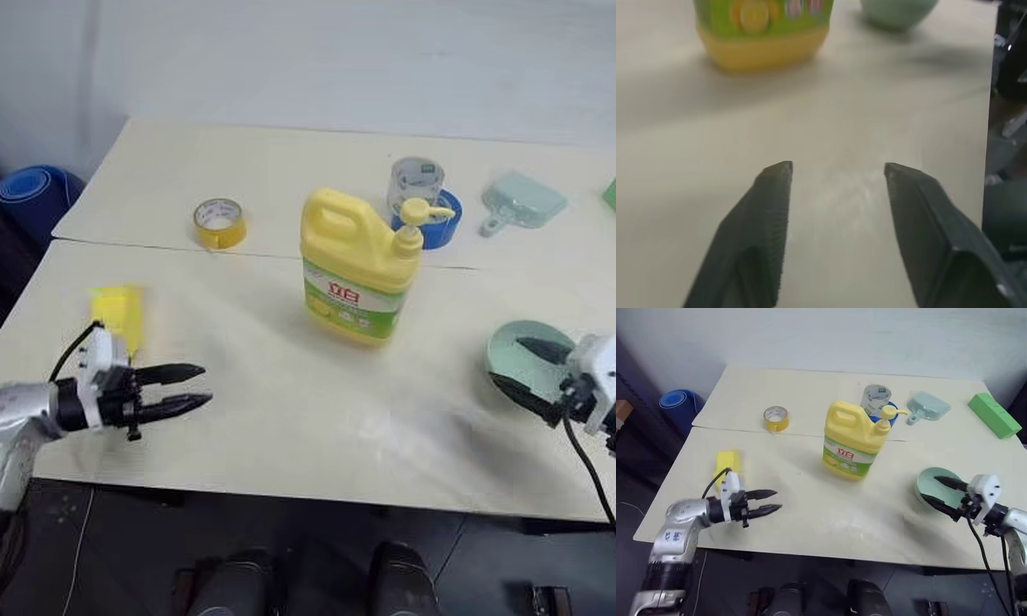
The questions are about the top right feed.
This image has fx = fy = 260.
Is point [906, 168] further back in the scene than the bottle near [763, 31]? Nope.
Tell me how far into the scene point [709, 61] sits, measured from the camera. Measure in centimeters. Close to 22.9 cm.
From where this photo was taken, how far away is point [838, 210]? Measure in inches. Around 6.0 in.
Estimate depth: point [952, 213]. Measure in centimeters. Depth: 6.5 cm.
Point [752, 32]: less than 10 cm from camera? Nope.
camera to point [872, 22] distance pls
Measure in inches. About 13.7 in from the camera.
